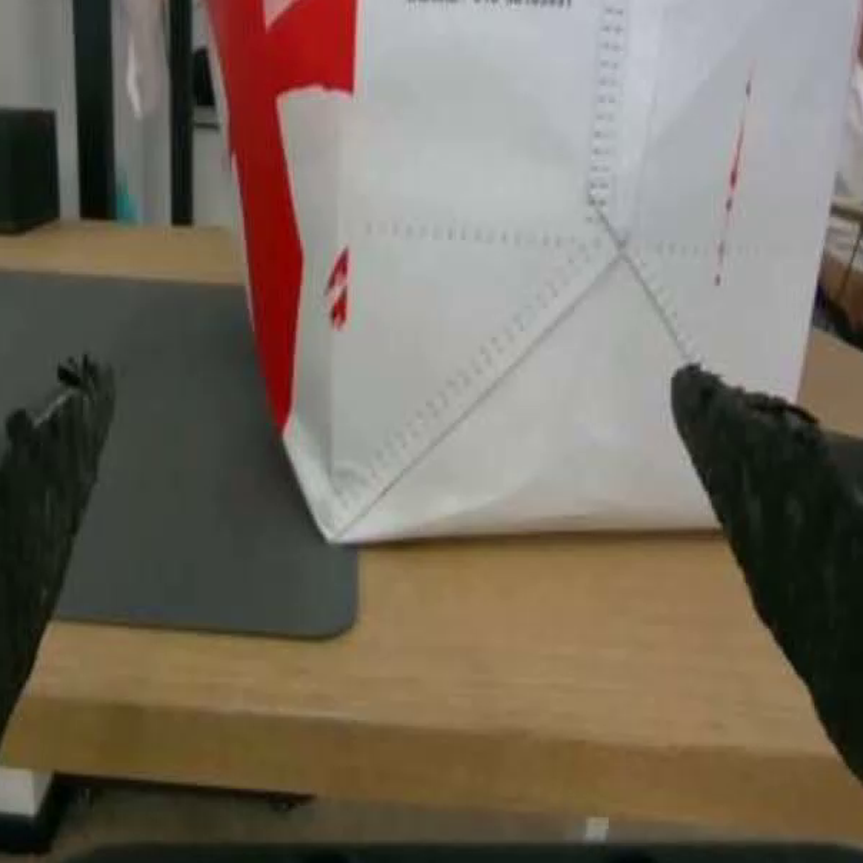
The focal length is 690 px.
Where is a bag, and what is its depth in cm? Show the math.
Location: (532, 107)
Edge pixels: (243, 207), (826, 207)
Apparent size = 826 − 243 = 583 px
Physical size ≈ 21.3 cm
Depth = focal length × physical size ÷ apparent size = 690 × 21.3 ÷ 583 = 25.2 cm
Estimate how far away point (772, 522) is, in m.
0.10
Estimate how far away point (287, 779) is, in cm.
19.3
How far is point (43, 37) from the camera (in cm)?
95.3
